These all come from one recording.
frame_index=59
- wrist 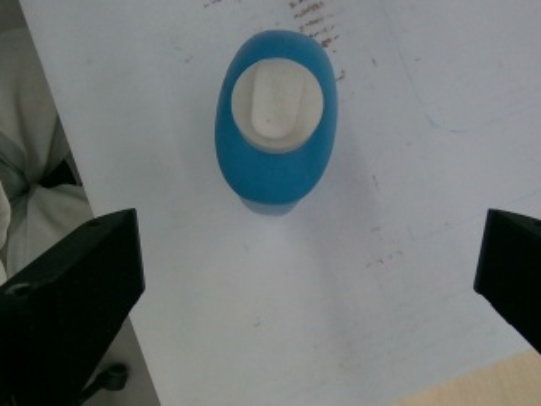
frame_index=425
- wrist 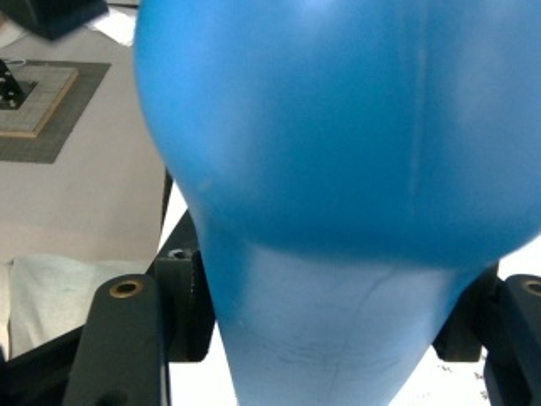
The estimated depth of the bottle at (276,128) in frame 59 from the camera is 11.9 cm.
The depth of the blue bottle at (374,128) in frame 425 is 3.9 cm.
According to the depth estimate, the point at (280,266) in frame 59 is 31.5 cm from the camera.
